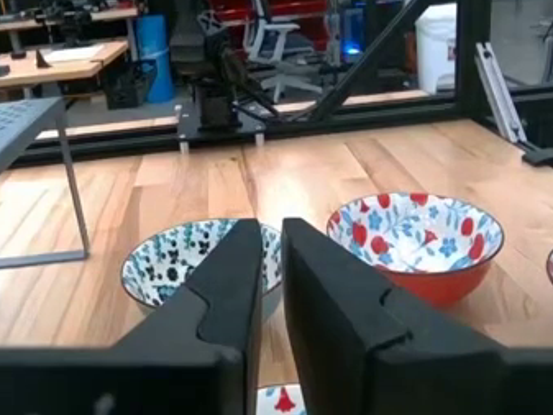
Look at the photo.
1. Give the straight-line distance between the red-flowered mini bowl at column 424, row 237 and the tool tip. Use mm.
352 millimeters
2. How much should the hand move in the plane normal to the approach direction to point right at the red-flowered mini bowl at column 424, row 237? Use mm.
148 millimeters to the right and 152 millimeters down
